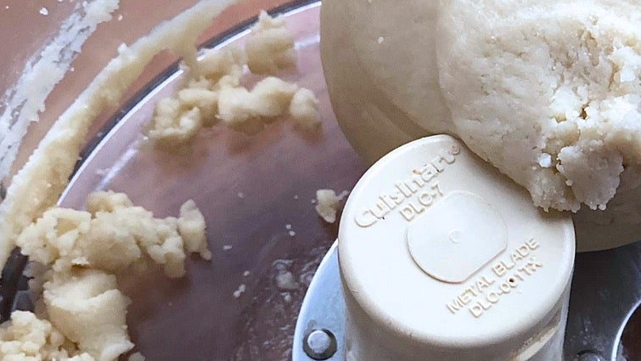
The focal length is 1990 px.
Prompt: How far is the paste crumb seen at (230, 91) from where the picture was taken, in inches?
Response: Around 17 inches.

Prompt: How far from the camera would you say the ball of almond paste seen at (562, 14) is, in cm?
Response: About 35 centimetres from the camera.

